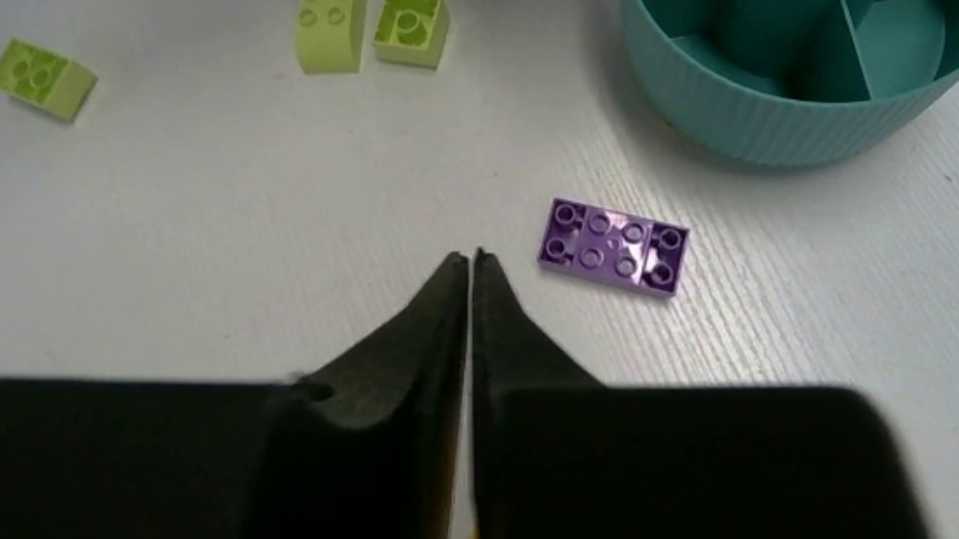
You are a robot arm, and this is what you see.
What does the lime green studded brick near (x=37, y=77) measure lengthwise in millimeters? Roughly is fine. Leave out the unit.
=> 54
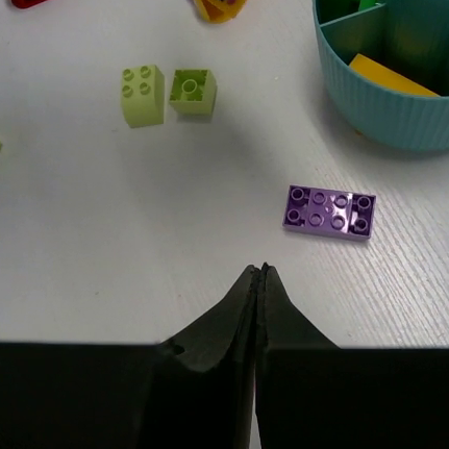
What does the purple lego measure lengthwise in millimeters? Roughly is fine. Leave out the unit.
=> 62
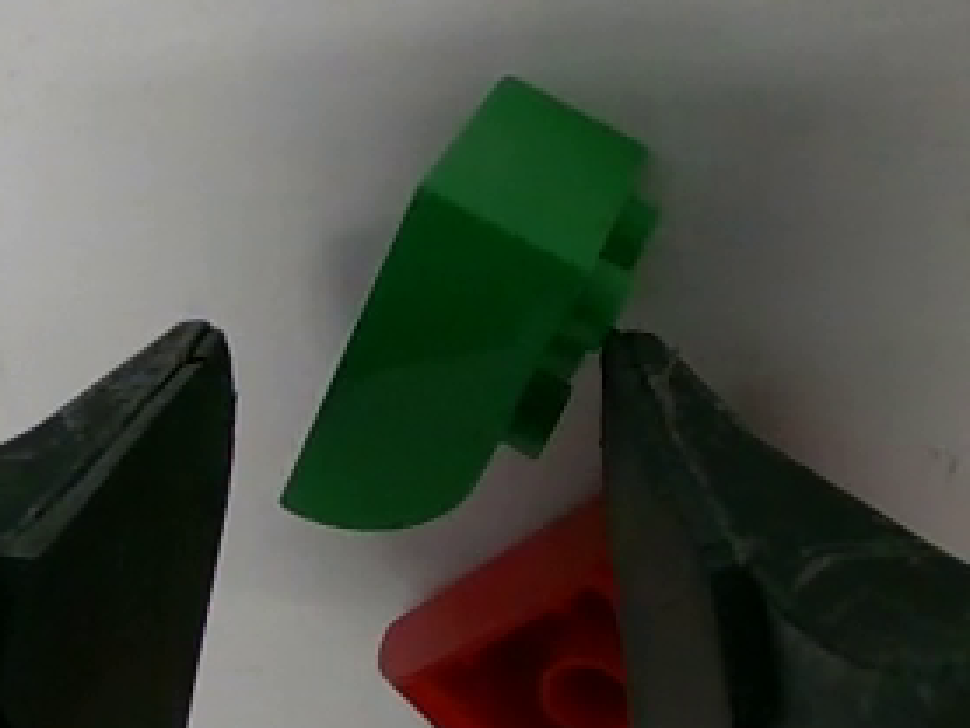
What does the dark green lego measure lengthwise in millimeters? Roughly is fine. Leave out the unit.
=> 52
